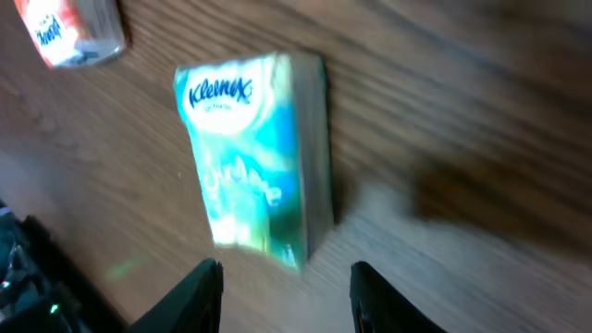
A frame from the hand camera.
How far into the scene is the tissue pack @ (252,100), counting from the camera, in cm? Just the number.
8.8
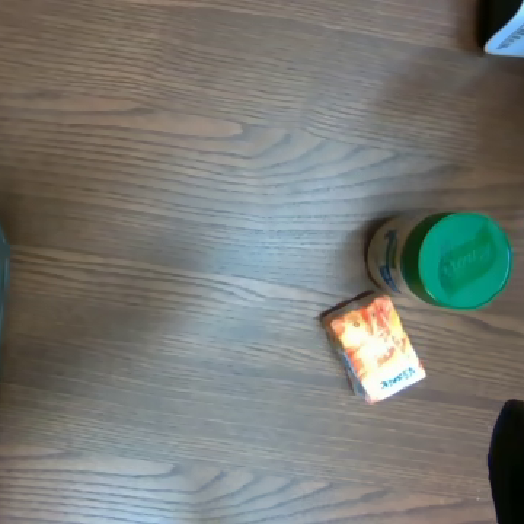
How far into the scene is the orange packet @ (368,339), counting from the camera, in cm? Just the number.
36.4
